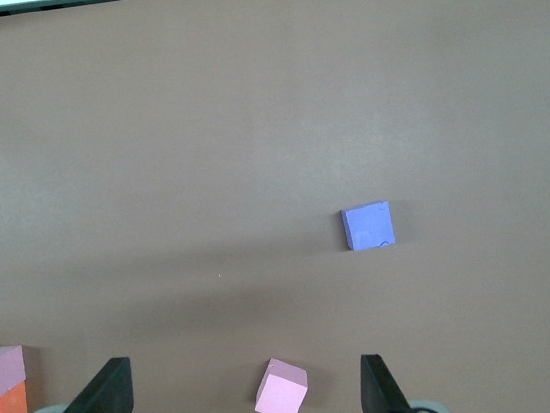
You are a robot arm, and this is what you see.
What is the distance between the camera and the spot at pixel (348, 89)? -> Around 602 mm.
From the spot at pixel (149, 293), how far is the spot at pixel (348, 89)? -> Around 450 mm.
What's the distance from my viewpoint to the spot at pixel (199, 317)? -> Around 620 mm.
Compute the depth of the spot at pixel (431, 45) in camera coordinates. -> Around 595 mm.
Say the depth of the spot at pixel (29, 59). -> Around 623 mm.
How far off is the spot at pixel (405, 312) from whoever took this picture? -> Around 606 mm.
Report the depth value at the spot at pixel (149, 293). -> Around 623 mm.
